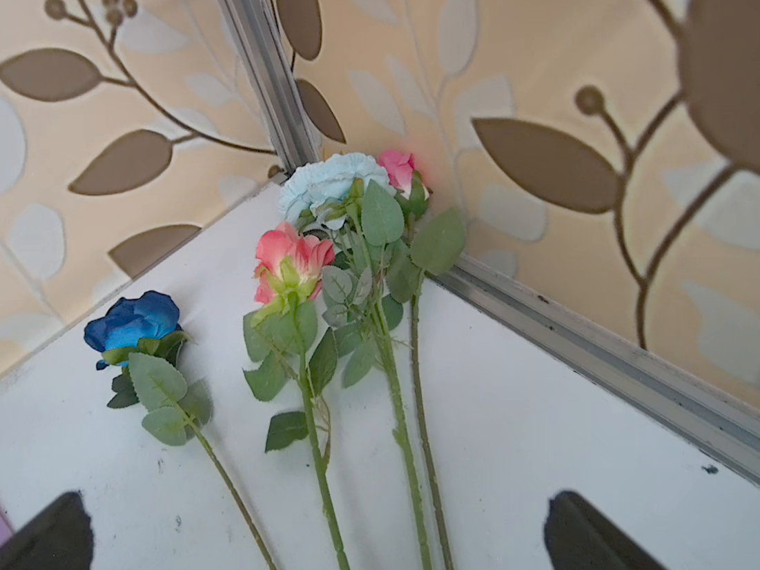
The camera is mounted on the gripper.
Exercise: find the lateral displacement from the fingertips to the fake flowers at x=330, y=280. 1.4cm to the right
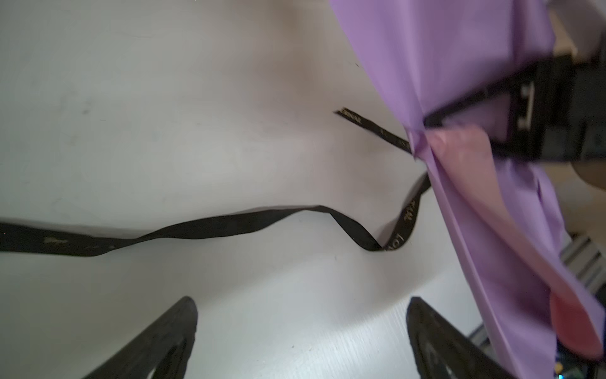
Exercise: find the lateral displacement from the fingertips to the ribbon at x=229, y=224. 8.7cm to the left
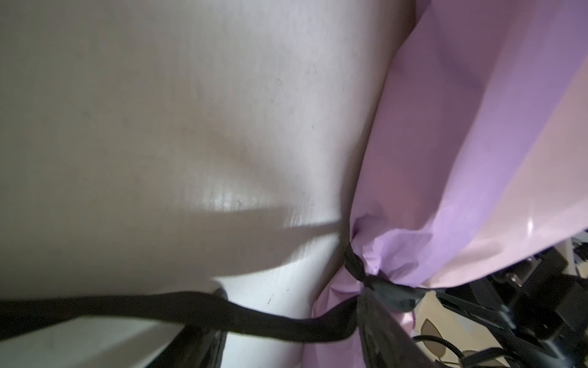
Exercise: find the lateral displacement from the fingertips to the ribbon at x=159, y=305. 4.7cm to the left
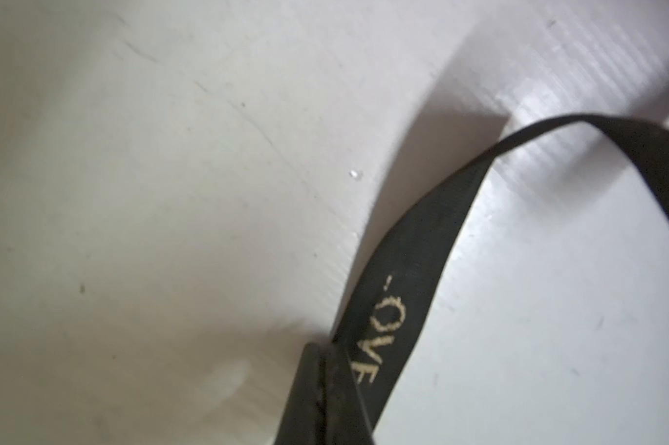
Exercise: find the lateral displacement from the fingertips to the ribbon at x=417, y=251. 2.6cm to the right
